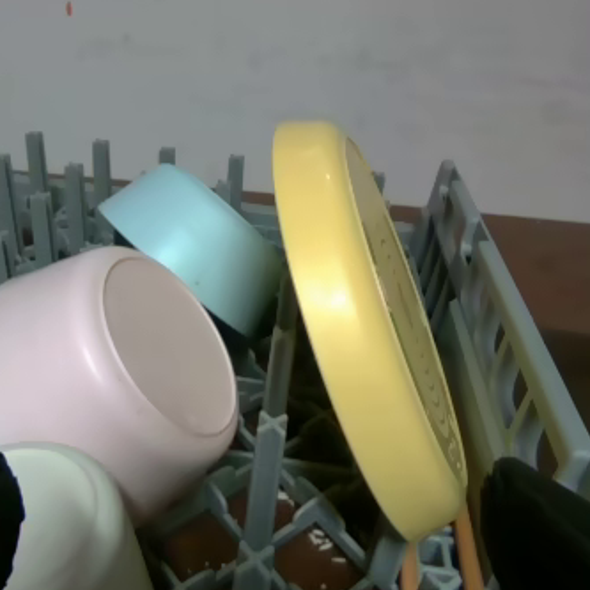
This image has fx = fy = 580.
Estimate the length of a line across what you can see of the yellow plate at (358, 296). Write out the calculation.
True span: about 15.4 cm
Opposite edges: (299, 122), (435, 531)
Apparent span = sqrt((435 - 299)^2 + (531 - 122)^2) = 431 px
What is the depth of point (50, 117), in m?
0.59
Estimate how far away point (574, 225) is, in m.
0.61
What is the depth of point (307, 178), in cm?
19.5
